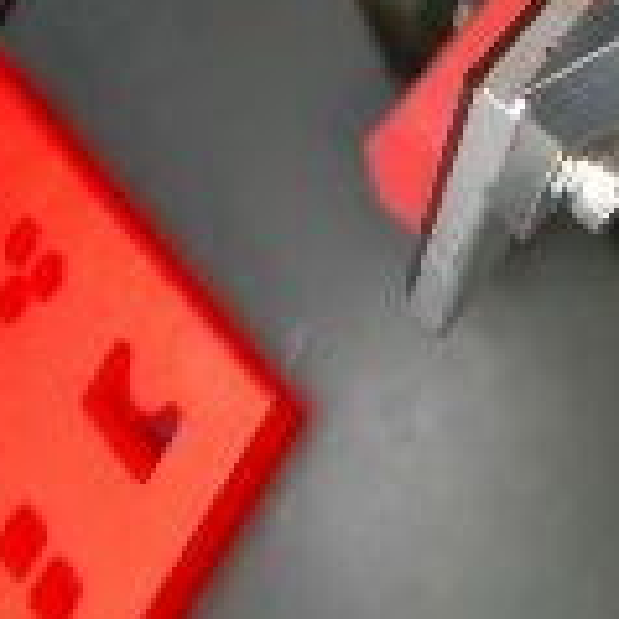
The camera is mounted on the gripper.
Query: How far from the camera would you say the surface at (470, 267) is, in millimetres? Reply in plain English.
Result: About 120 millimetres from the camera.
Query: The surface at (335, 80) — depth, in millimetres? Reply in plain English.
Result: The surface at (335, 80) sits about 388 millimetres away.
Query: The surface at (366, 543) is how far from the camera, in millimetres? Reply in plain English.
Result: Estimated at 361 millimetres.
